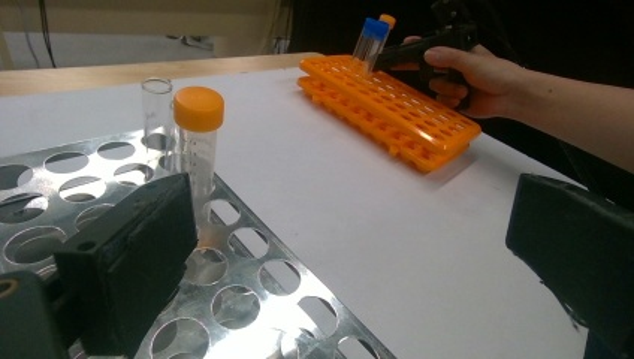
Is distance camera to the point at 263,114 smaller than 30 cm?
No
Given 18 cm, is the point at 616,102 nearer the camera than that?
No
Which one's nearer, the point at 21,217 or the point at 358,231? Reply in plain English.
Going with the point at 21,217.
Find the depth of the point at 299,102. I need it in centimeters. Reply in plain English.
Around 46.1 cm.
